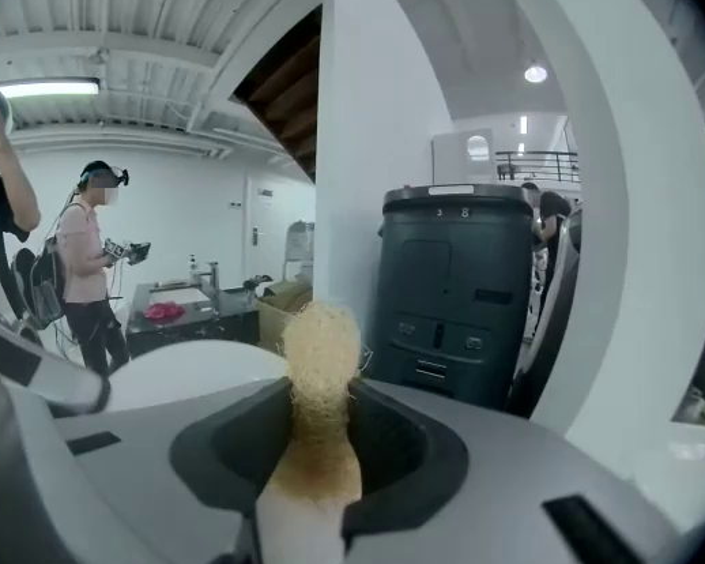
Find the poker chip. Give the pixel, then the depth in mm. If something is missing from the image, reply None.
None

Estimate the distance from the camera to the scrubber. Answer in mm. If something is missing from the image, reply None.
99

Locate the dark bin and estimate the distance from the camera (mm). If something is missing from the image, reply None.
(457, 281), 617 mm

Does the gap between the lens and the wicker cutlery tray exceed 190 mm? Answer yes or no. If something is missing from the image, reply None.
None

